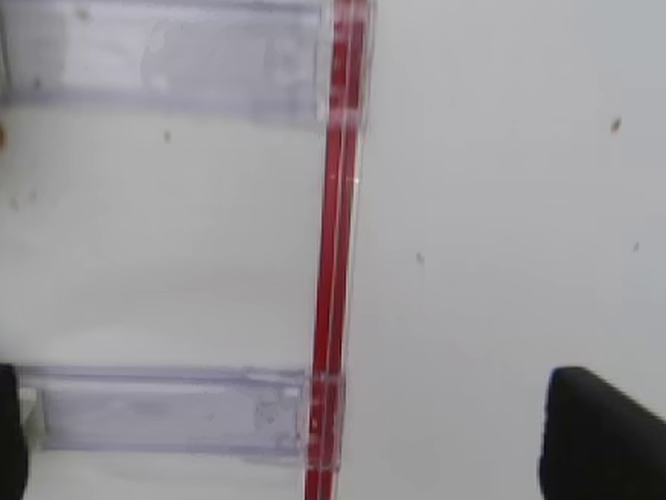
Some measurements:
(1) Tell me how far into the scene the surface at column 497, row 14 sits, measured from the camera. No need to be exact.
Solution: 231 millimeters
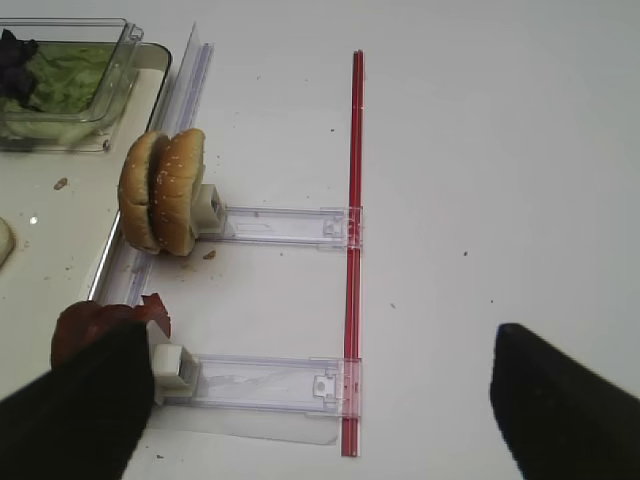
(2) Tell me how far into the scene the surface at column 392, row 314 sits, measured from the camera. No need to be exact.
Solution: 358 millimeters
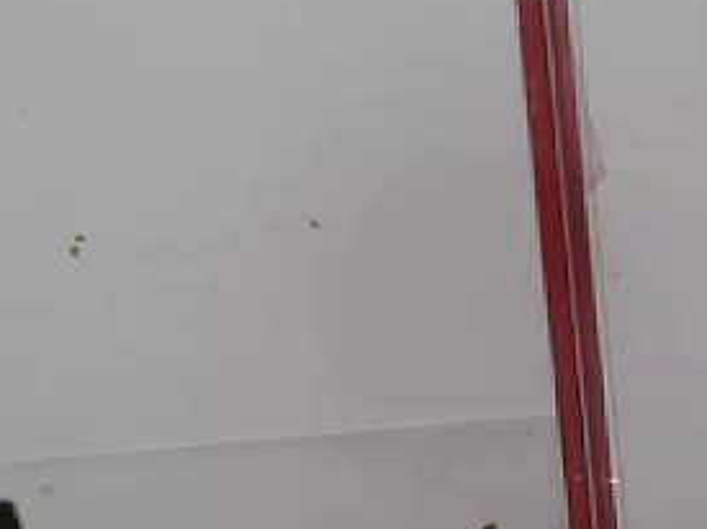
(3) Tell me how far into the scene the surface at column 296, row 360 sits, measured from the camera. No need to be exact.
Solution: 271 millimeters
